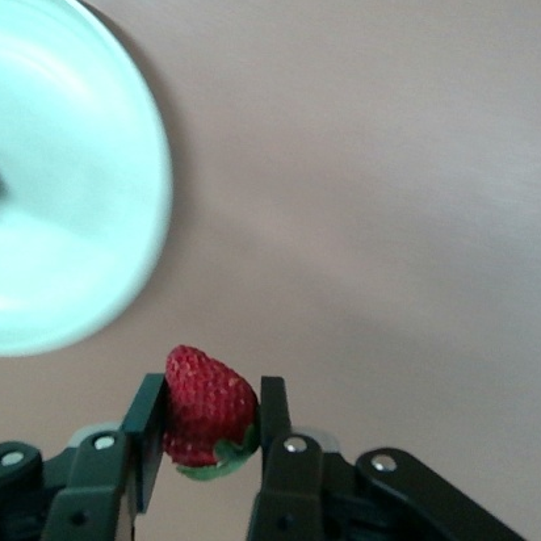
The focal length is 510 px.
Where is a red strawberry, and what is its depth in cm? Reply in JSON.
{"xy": [206, 399], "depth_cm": 14.2}
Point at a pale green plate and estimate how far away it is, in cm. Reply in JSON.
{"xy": [103, 68], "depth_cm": 24.5}
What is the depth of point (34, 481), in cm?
10.8
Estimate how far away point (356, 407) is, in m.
0.31
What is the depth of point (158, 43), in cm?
25.1
